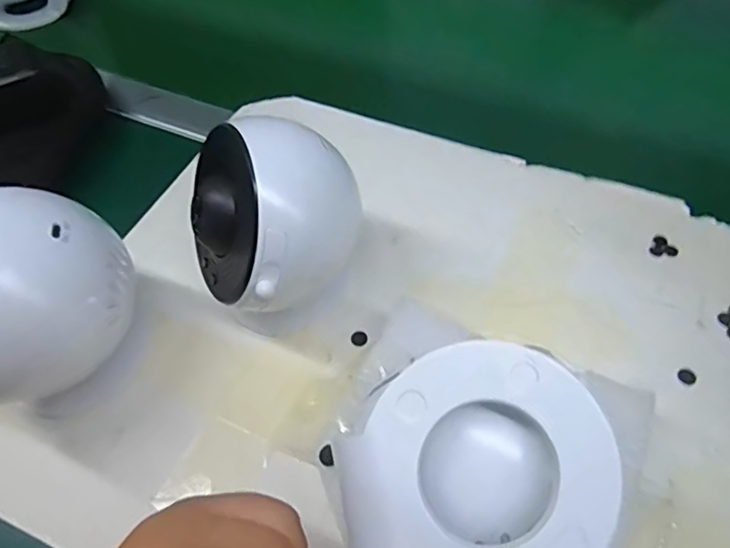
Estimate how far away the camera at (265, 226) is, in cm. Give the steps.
Endpoints: (275, 116), (275, 312)
Physical span ≈ 10.6 cm
Apparent span = 312 - 116 = 196 px
Focal length ≈ 550 px
Distance from the camera = focal length × physical span / apparent span = 550 × 10.6 / 196 = 29.7 cm
